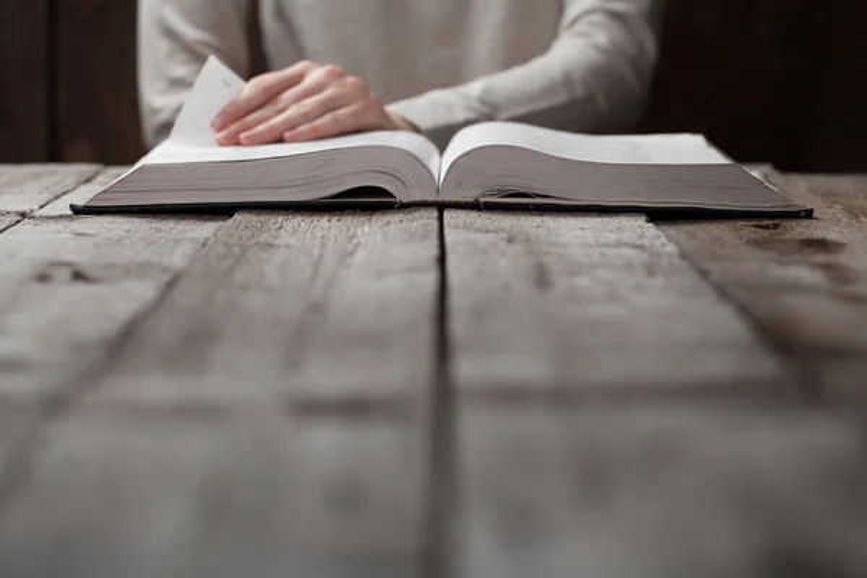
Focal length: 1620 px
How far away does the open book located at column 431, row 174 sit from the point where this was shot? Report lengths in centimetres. 78.2 centimetres
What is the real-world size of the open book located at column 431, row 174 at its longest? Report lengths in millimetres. 355 millimetres
